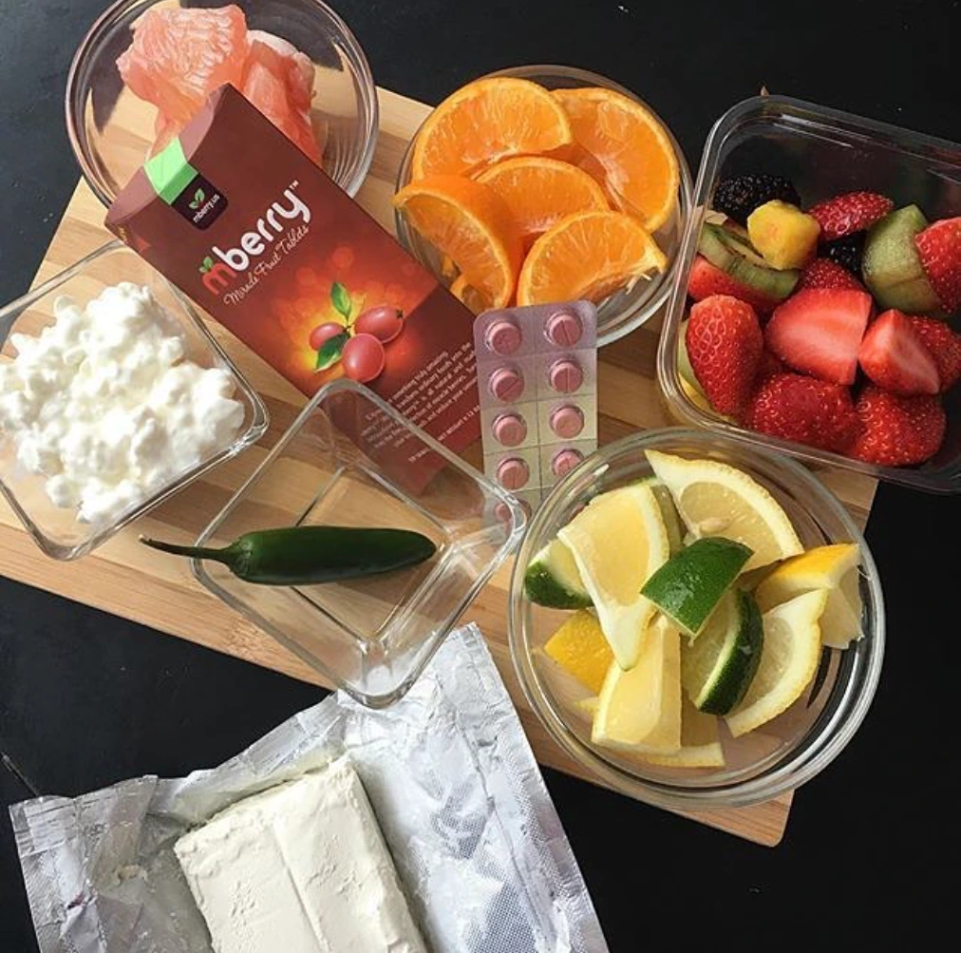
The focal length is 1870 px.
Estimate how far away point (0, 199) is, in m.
0.687
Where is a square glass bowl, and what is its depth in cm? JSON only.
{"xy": [367, 492], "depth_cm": 61.3}
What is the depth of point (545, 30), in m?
0.694
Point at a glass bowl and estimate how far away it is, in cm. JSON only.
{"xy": [757, 748], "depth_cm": 57.3}
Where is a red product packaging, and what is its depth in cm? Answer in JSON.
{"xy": [299, 267], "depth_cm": 58.1}
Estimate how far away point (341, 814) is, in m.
0.605
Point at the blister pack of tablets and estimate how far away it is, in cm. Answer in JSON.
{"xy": [536, 393], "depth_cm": 59.8}
